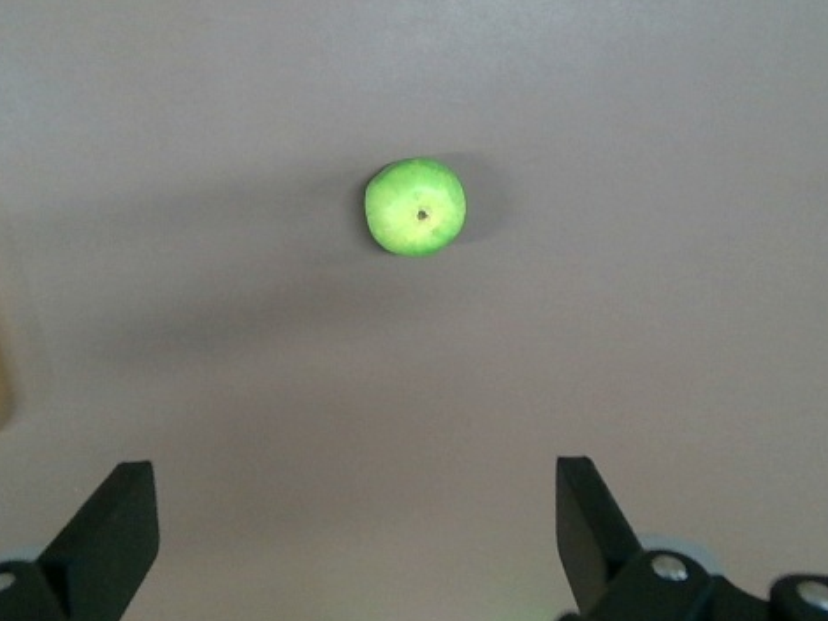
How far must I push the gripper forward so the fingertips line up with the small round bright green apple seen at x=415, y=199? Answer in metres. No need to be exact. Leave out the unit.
0.35
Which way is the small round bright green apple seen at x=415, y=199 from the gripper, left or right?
right
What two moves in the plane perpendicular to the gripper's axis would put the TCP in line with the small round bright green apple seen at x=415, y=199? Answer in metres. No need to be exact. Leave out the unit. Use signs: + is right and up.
0.02, 0.04
